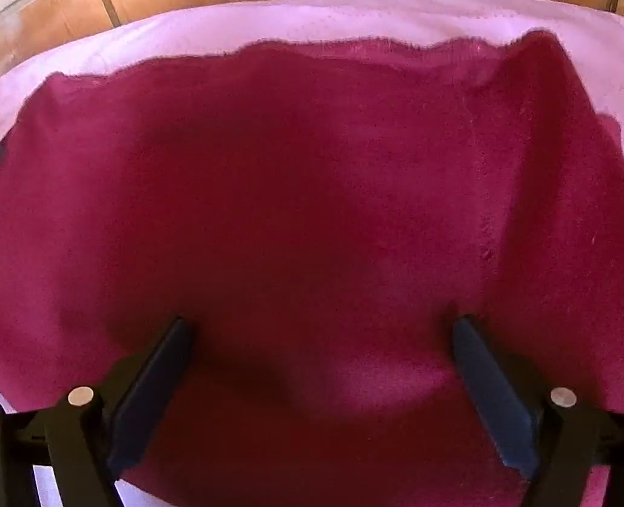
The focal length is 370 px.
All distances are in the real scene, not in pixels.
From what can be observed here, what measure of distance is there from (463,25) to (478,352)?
0.295 m

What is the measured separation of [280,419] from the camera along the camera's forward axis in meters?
0.108

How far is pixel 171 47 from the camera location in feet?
1.154

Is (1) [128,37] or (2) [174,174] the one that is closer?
(2) [174,174]

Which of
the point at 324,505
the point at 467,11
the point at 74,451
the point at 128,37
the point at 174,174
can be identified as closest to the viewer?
the point at 74,451

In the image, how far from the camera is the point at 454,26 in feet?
0.867

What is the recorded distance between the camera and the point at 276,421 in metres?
0.108

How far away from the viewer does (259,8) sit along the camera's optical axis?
351 millimetres

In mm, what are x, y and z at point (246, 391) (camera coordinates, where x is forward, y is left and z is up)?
(114, 21, -44)

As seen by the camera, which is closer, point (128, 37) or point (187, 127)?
point (187, 127)

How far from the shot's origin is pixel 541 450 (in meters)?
0.060

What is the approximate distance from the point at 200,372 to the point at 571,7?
0.440 metres

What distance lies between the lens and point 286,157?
15.8 centimetres

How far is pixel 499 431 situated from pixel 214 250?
0.377 ft

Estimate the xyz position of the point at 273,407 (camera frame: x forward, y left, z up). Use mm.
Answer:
(111, 12, -48)

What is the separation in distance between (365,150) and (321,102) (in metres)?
0.037

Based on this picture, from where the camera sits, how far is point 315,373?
0.113m

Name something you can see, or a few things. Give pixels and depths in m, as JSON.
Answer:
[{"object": "crimson garment", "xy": [296, 212], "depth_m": 0.143}]
